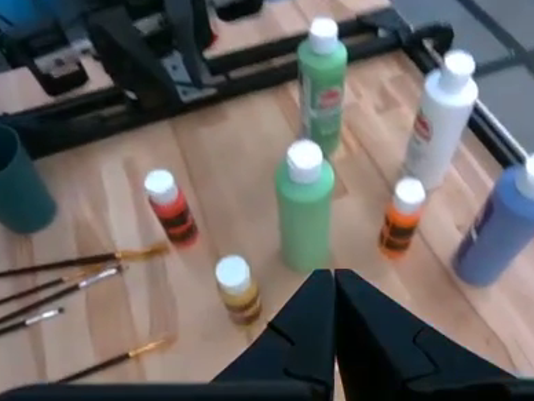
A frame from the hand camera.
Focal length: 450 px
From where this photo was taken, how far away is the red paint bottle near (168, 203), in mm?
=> 424
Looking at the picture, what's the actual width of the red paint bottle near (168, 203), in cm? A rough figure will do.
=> 3
